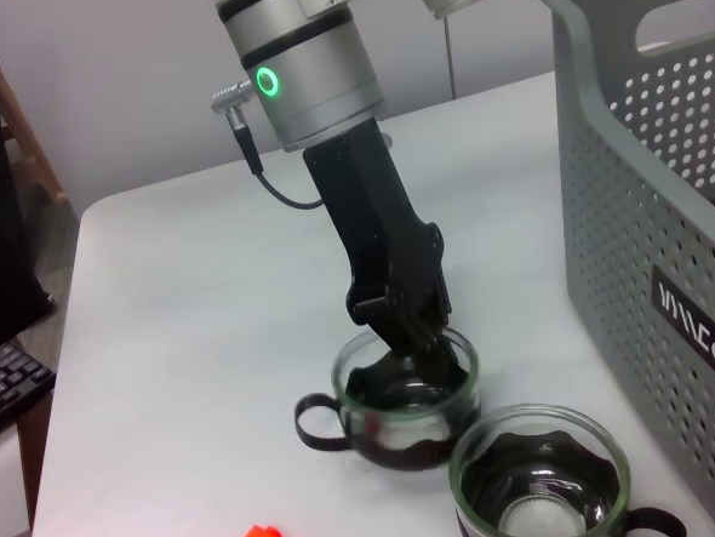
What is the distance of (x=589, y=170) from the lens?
0.345 meters

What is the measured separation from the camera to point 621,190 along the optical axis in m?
0.314

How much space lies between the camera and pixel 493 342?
0.434 meters

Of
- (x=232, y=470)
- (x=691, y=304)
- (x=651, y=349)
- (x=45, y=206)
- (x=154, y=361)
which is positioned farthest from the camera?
(x=45, y=206)

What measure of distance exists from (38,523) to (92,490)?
0.031 metres

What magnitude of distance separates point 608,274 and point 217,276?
295 mm

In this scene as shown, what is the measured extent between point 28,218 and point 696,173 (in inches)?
85.86

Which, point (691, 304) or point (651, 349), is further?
point (651, 349)

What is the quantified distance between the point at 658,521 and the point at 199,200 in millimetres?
460

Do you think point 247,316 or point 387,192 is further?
point 247,316

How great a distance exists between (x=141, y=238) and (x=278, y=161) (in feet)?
0.462

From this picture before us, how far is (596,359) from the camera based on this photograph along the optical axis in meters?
0.407

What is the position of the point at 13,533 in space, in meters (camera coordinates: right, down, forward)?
(-0.301, 0.233, 0.651)

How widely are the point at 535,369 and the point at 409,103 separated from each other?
0.383 metres

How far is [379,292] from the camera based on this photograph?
1.112 ft

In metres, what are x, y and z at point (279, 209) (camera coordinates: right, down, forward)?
(-0.064, -0.049, 0.604)

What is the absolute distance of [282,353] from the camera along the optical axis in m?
0.463

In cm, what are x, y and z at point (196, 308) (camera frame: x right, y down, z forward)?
(-11.3, 2.8, 51.8)

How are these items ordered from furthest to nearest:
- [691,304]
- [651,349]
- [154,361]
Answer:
[154,361] → [651,349] → [691,304]

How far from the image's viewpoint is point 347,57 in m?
0.317

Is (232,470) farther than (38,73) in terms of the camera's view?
No

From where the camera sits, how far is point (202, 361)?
18.58 inches

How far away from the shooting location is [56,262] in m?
2.039
